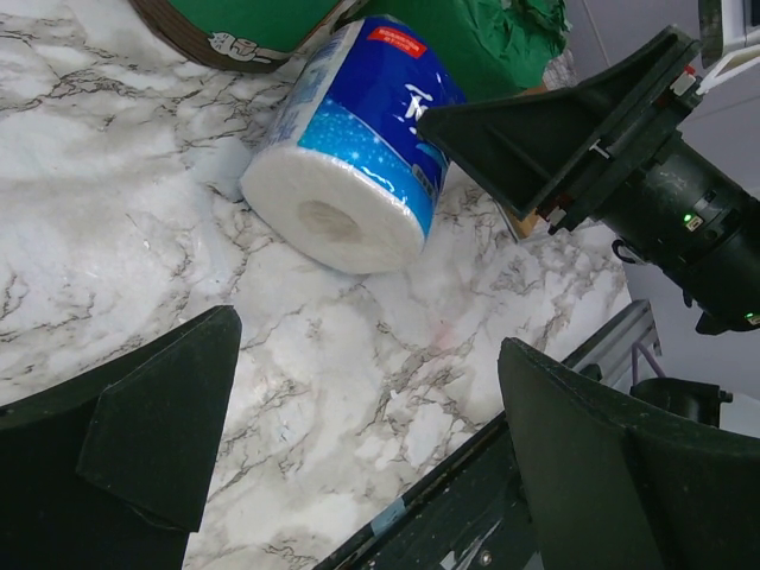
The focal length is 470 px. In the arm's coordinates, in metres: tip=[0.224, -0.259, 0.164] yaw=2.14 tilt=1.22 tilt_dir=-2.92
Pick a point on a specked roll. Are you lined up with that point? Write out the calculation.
Specked roll: at (341, 178)
Where the gripper would land if lowered vertically: (193, 366)
Error right in the image: about 0.032 m
Error up in the image: about 0.089 m
Image right, in the arm's axes = (cos(yaw), sin(yaw)) = (cos(2.14), sin(2.14)) = (-0.539, 0.842)
Image up, in the arm's axes = (-sin(yaw), cos(yaw)) = (-0.842, -0.539)
Move = error right * image right + error up * image up = 0.032 * (-0.539, 0.842) + 0.089 * (-0.842, -0.539) = (-0.092, -0.021) m
Goal = tip + move = (0.224, -0.259) + (-0.092, -0.021) = (0.132, -0.280) m
Length of the move = sqrt((-0.092)^2 + (-0.021)^2) = 0.094 m
Lined up (within 0.02 m)? 0.094 >= 0.02, so no
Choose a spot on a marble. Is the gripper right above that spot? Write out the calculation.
Marble: at (365, 377)
Where the gripper would land if lowered vertically: (193, 366)
Error right in the image: about 0.123 m
Error up in the image: about -0.004 m
Image right, in the arm's axes = (cos(yaw), sin(yaw)) = (cos(2.14), sin(2.14)) = (-0.539, 0.842)
Image up, in the arm's axes = (-sin(yaw), cos(yaw)) = (-0.842, -0.539)
Move = error right * image right + error up * image up = 0.123 * (-0.539, 0.842) + (-0.004) * (-0.842, -0.539) = (-0.063, 0.106) m
Goal = tip + move = (0.224, -0.259) + (-0.063, 0.106) = (0.161, -0.153) m
Length of the move = sqrt((-0.063)^2 + 0.106^2) = 0.123 m
Lined up (within 0.02 m)? 0.123 >= 0.02, so no
